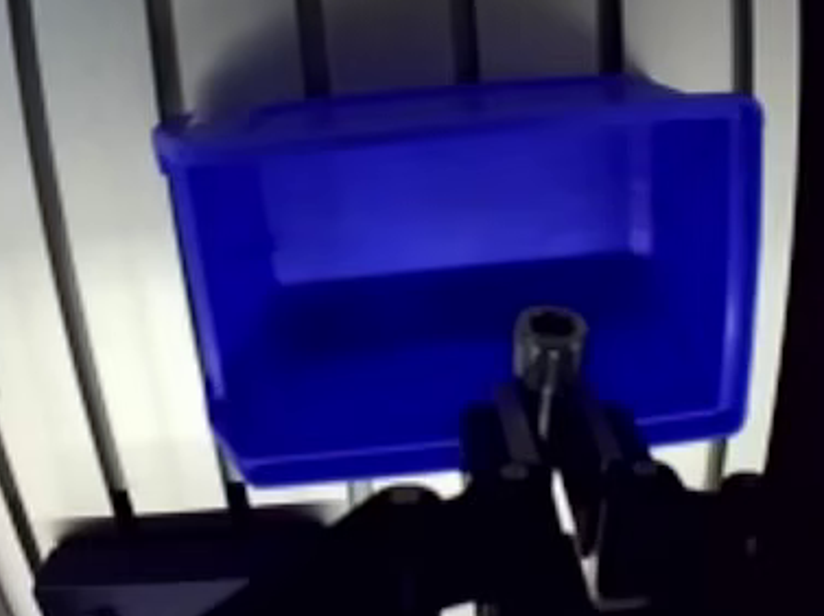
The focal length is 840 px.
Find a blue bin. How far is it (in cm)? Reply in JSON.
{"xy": [396, 217], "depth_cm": 28.5}
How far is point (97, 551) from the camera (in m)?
0.33
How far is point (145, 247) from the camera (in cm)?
28.9
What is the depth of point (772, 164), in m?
0.28
